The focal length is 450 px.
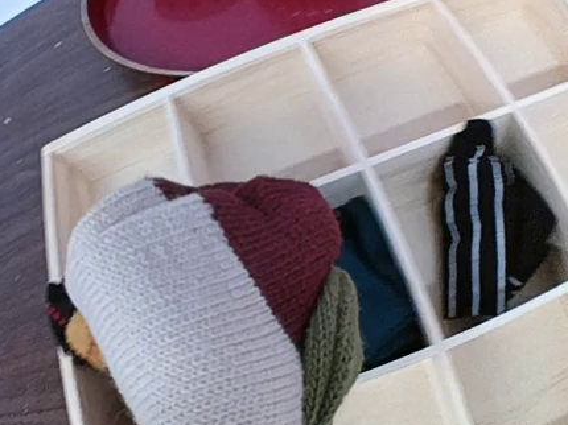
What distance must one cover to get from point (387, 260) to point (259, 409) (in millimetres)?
136

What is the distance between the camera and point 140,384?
0.229 ft

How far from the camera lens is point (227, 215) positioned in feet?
0.294

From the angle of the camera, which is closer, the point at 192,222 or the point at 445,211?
the point at 192,222

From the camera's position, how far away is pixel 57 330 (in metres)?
0.187

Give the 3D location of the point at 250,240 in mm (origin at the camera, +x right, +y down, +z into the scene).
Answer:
(-7, 6, 88)

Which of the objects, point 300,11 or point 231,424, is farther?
point 300,11

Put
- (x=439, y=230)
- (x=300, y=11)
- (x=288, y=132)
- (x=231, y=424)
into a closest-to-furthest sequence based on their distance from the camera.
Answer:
(x=231, y=424)
(x=439, y=230)
(x=288, y=132)
(x=300, y=11)

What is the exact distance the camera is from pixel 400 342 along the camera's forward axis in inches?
7.03

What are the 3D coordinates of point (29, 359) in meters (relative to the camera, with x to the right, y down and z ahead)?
(-0.164, 0.098, 0.249)

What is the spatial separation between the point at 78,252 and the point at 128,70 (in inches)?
11.13

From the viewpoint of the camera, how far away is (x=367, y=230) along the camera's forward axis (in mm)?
205

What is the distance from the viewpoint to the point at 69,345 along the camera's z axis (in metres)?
0.188

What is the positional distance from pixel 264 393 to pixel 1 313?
277mm

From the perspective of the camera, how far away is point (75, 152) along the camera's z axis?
25.1 cm

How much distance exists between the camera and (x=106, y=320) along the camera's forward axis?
0.074m

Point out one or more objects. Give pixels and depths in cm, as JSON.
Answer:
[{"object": "pale wooden compartment tray", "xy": [243, 71], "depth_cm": 24.1}, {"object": "rolled black striped sock", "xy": [488, 225], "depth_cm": 19.5}]

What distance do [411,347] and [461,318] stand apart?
43mm
